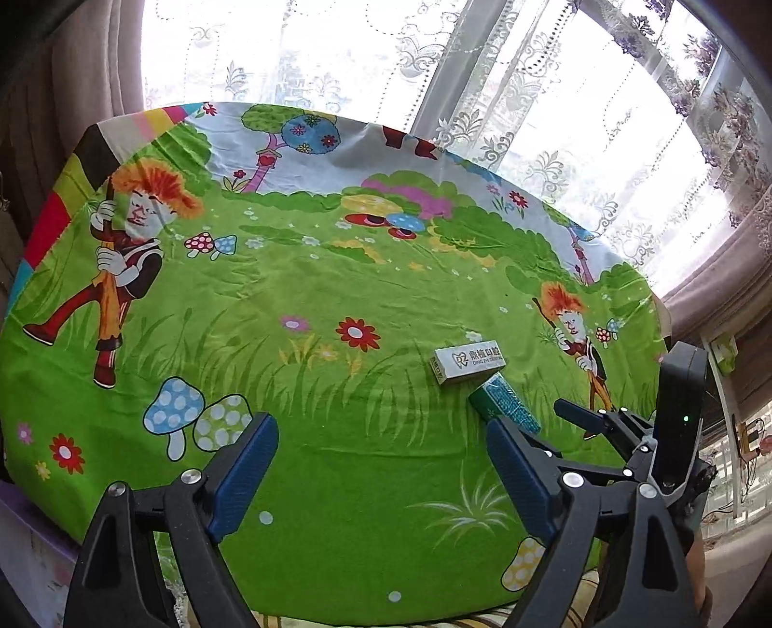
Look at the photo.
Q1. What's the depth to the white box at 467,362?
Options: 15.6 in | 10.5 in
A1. 10.5 in

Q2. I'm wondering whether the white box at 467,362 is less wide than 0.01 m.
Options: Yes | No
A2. No

